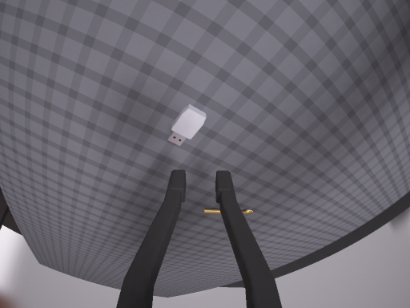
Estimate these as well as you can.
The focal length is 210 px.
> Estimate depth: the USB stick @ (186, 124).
0.157 meters
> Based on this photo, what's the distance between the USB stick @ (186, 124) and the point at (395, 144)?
0.265 meters
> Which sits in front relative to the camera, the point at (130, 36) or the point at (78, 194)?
The point at (130, 36)
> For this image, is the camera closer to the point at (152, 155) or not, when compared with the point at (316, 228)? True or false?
True
